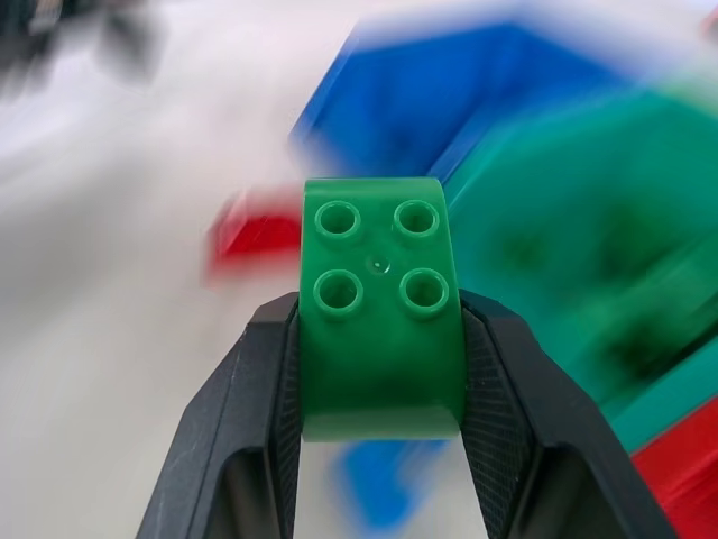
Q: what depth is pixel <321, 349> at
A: Roughly 82 mm
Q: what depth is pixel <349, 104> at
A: Roughly 264 mm
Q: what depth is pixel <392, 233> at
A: Roughly 92 mm
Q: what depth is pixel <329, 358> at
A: Roughly 81 mm
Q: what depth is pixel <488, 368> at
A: Roughly 69 mm
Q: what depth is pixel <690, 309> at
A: Roughly 192 mm
